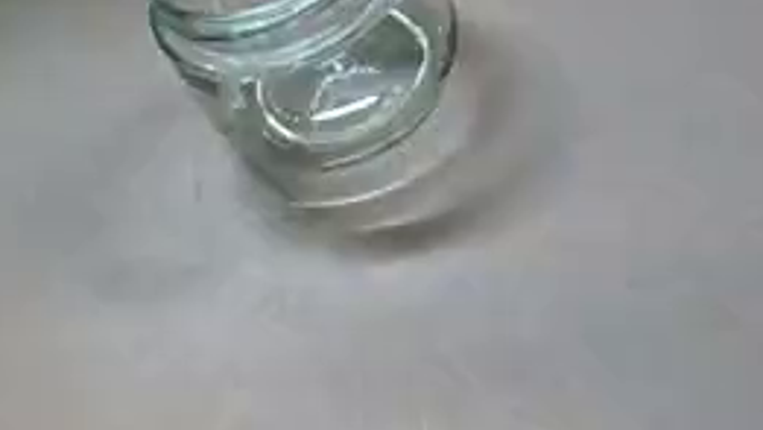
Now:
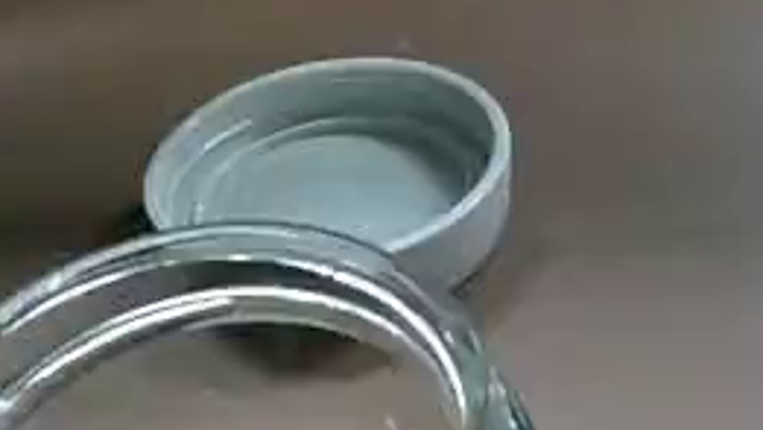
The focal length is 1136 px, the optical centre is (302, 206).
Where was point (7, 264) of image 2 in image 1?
out of view
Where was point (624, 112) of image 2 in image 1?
out of view
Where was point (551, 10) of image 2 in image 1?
out of view
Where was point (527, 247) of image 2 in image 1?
out of view
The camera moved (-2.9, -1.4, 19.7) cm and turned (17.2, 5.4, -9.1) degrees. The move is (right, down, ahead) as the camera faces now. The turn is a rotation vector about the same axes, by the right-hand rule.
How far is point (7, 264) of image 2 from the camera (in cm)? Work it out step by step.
Same point in image 1: out of view, so can't triangulate
Depth ≈ 28.5 cm
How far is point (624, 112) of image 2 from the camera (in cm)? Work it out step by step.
Same point in image 1: out of view, so can't triangulate
Depth ≈ 28.9 cm
